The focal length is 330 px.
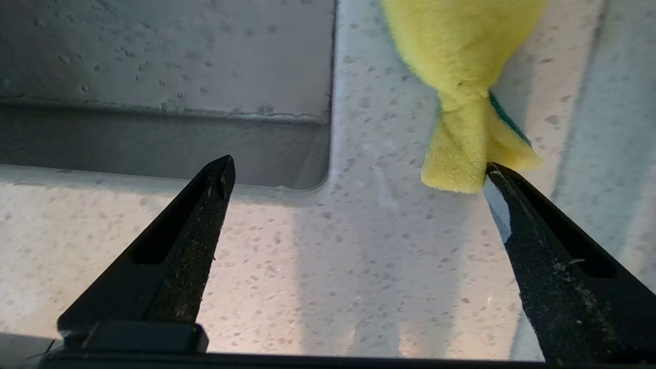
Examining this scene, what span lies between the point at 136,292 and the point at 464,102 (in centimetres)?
12.0

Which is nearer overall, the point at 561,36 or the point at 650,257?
the point at 650,257

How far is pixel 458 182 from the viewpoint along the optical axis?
5.14 inches

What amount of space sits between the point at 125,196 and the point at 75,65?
12.23 inches

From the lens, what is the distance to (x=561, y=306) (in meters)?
0.075

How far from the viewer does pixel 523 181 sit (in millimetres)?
104

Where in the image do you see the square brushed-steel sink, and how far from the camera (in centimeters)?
[169,62], 36.1 centimeters

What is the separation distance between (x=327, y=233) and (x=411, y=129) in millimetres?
64

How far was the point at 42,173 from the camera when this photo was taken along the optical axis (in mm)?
176

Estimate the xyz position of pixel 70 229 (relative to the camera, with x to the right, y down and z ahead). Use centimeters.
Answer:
(-13.9, 2.4, 17.6)

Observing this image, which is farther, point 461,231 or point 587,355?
point 461,231

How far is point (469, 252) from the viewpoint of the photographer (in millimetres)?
159

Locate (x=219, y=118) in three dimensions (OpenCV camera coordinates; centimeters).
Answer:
(-12.1, -7.5, 36.6)

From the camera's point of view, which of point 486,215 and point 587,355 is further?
point 486,215

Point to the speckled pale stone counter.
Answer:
(359, 246)

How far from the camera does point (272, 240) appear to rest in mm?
166

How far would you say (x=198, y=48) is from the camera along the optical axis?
35.5cm

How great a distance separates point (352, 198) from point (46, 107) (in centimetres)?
42.8

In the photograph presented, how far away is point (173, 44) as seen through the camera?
1.167ft
